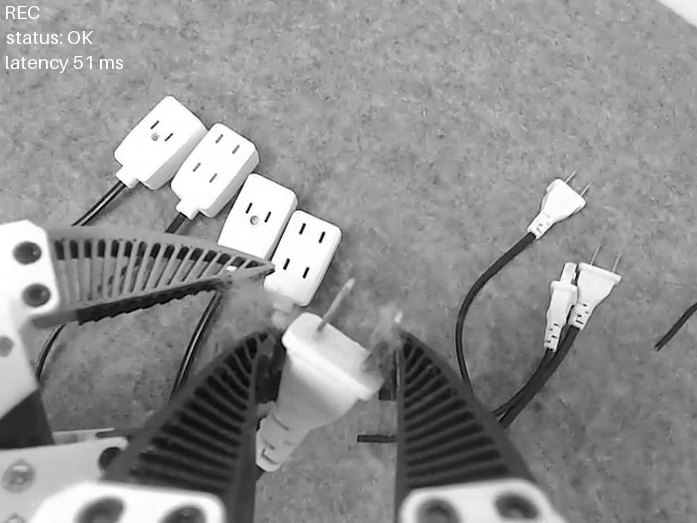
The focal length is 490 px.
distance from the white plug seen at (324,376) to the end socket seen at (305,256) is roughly 15.7 centimeters
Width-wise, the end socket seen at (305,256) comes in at 3.0 centimeters.
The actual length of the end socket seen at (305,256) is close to 4.7 centimeters.
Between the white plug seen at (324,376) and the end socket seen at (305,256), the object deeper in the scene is the end socket.
